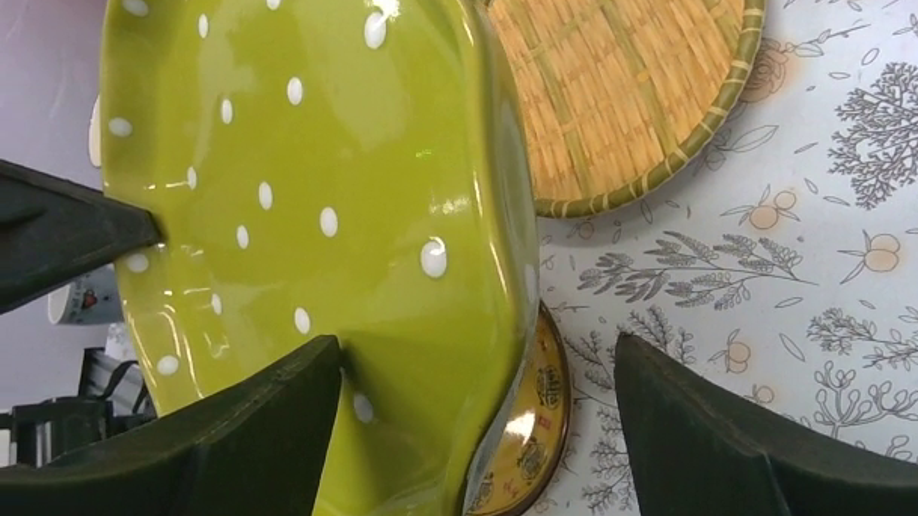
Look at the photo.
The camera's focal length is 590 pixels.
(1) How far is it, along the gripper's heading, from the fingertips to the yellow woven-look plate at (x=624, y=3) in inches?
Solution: 8.7 inches ahead.
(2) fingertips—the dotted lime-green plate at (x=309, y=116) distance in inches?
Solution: approx 2.8 inches
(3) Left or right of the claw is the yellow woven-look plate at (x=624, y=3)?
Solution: I'd say right.
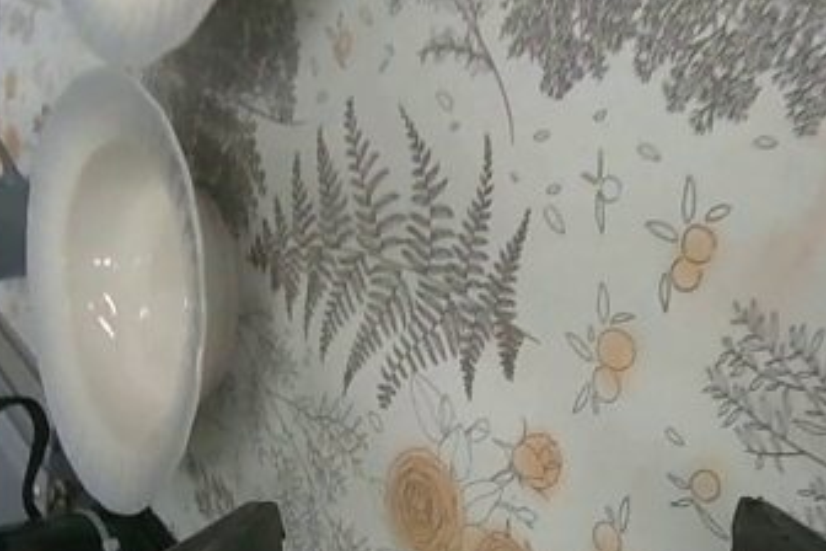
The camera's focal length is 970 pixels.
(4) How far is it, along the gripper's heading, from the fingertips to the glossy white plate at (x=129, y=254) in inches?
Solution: 9.8 inches ahead.
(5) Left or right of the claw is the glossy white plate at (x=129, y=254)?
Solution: I'd say left.
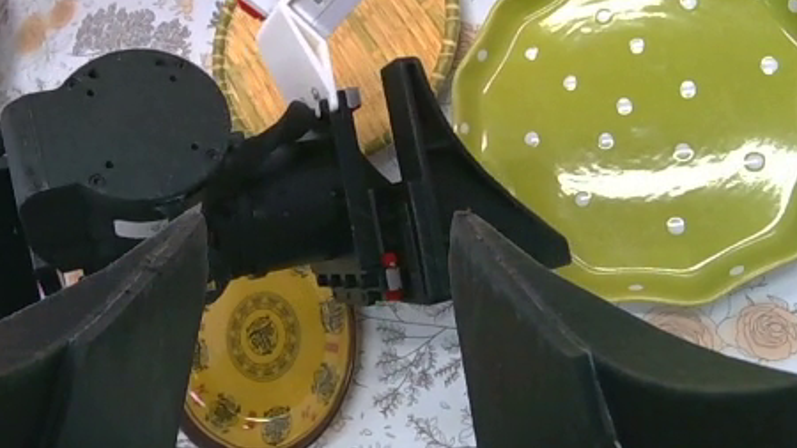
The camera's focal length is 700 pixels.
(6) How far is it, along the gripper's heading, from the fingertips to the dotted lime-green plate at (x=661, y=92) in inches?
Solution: 6.7 inches ahead.
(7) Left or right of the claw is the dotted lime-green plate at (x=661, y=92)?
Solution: I'd say right.
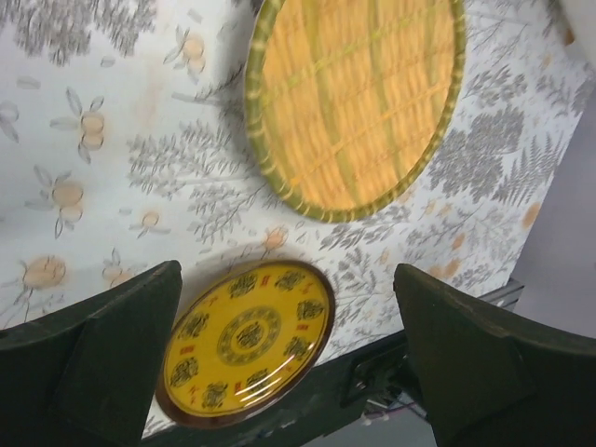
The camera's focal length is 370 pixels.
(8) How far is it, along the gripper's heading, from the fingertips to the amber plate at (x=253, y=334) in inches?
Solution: 1.4 inches ahead.
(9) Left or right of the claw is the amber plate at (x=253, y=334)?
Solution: I'd say left.
